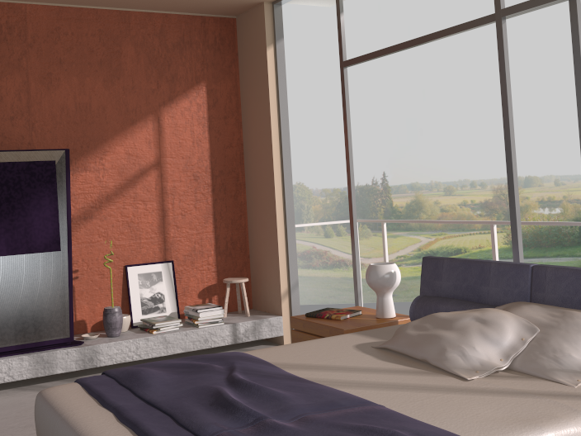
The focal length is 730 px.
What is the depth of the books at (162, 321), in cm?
632.7
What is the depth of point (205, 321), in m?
6.462
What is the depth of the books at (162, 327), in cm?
633.3
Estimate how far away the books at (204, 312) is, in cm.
649.6
